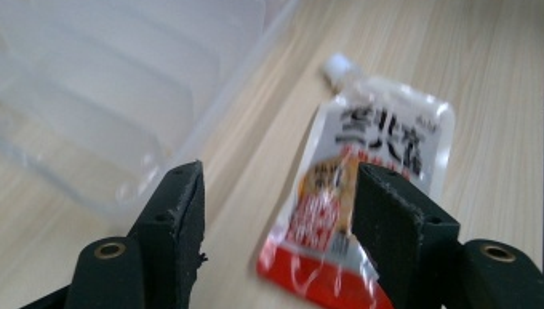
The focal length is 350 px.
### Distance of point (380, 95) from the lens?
0.244 m

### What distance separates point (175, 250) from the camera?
0.070 m

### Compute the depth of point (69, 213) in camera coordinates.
0.179 m

